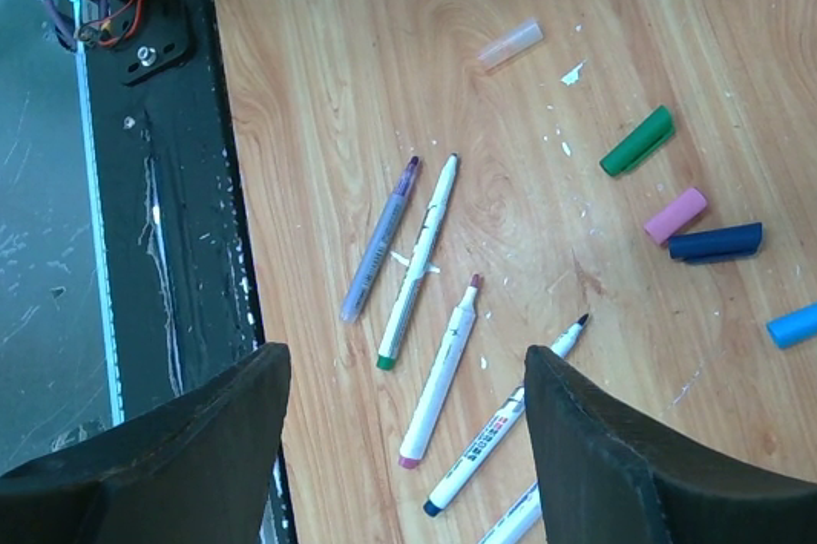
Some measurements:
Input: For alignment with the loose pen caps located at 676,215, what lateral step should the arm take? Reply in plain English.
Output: Seen from the wrist camera, the loose pen caps located at 676,215 is offset from the fingertips by 12.6 cm right.
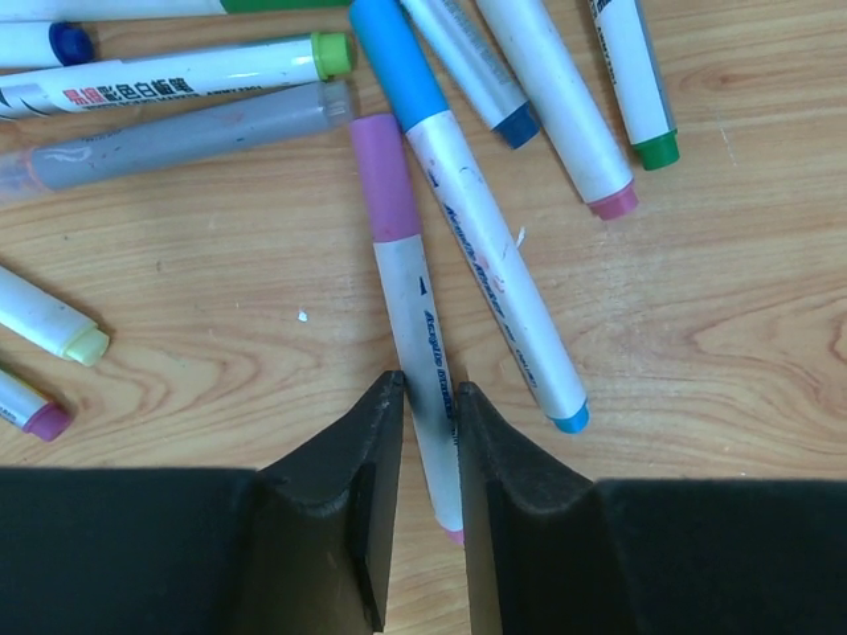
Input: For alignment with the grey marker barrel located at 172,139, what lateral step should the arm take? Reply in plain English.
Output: Seen from the wrist camera, the grey marker barrel located at 172,139 is offset from the fingertips by 6.4 cm left.
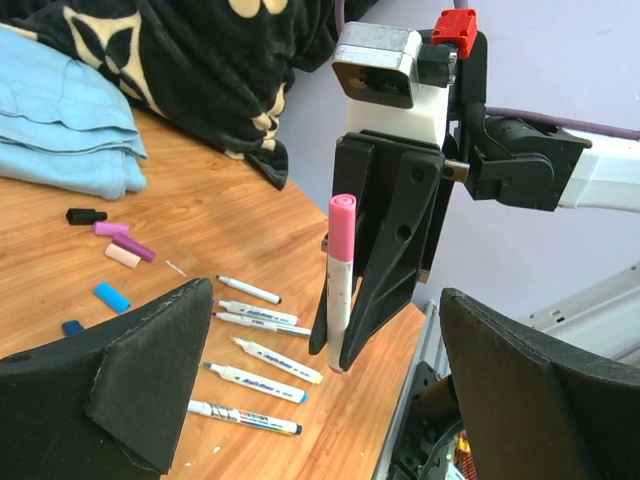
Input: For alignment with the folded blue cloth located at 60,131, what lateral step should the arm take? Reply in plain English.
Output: Seen from the wrist camera, the folded blue cloth located at 60,131 is offset from the fingertips by 27.8 cm left.
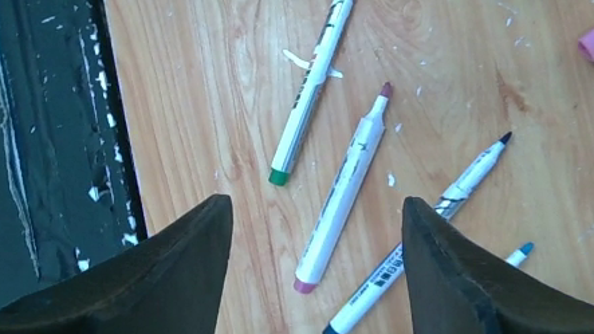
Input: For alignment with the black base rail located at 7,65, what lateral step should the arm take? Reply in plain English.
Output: Seen from the wrist camera, the black base rail located at 7,65 is offset from the fingertips by 18.7 cm left.
